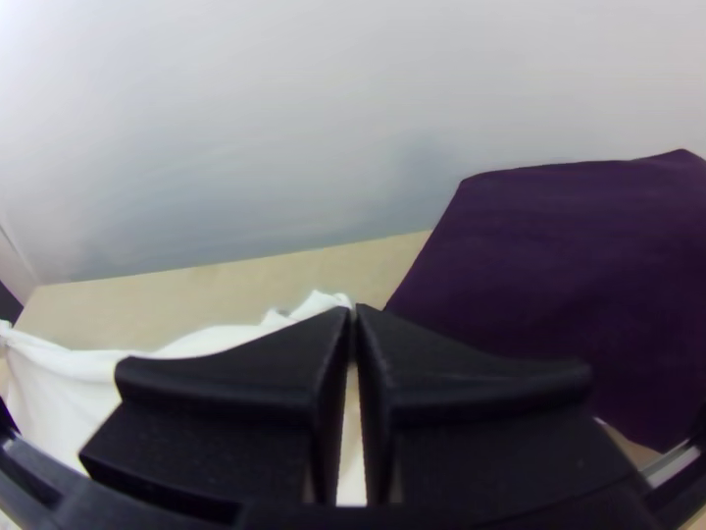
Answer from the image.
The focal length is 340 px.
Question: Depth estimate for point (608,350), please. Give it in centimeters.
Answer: Close to 13.3 cm.

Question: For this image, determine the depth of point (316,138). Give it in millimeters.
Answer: The depth is 423 mm.

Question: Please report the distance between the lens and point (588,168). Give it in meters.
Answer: Approximately 0.187 m.

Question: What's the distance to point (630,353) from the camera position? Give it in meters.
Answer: It's about 0.125 m away.

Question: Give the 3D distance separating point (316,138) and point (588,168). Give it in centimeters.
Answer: approx 33.5 cm

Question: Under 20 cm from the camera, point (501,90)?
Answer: No

